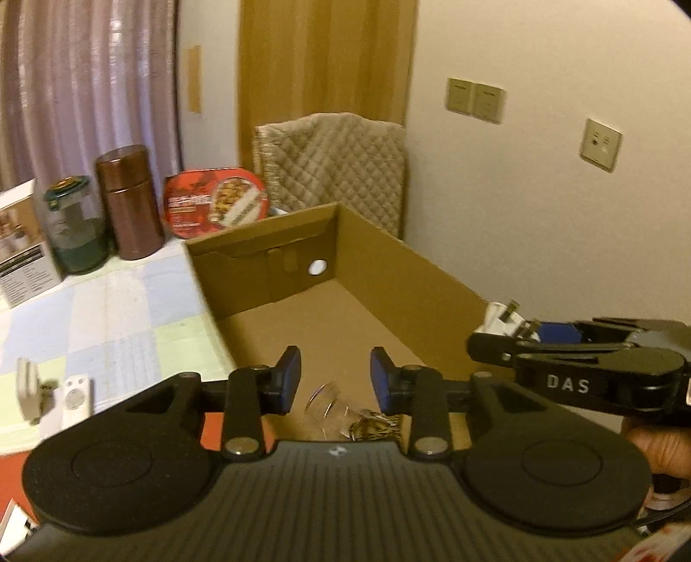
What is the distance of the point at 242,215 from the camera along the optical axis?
578mm

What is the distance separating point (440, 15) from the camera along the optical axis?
0.626m

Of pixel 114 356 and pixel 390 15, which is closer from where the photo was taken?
pixel 114 356

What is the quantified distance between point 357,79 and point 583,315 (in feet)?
2.636

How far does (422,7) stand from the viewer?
654 mm

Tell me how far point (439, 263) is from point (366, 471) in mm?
952

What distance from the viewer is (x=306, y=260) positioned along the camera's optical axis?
0.451 meters

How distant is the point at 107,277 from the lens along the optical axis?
0.468 meters

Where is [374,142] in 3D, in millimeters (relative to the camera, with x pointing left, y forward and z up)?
(-95, 770, 337)

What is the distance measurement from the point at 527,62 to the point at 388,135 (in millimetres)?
415

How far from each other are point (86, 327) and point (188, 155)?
0.956m

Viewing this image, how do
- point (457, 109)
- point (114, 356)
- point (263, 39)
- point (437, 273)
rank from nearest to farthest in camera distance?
point (437, 273), point (114, 356), point (263, 39), point (457, 109)

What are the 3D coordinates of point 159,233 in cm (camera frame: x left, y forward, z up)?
(33.8, 54.4, 7.9)

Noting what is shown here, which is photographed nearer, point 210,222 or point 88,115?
point 210,222

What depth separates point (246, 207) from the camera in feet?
1.879

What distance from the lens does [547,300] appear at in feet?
2.228

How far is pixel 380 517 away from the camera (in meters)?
0.042

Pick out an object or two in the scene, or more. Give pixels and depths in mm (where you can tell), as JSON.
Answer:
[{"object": "brown canister", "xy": [129, 203], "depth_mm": 467}, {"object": "red food tub", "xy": [215, 203], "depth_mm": 560}, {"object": "clear glass", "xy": [328, 408]}, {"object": "white carton", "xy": [21, 250]}, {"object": "checked tablecloth", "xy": [107, 311], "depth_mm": 404}, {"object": "green jar", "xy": [73, 229], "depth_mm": 420}]
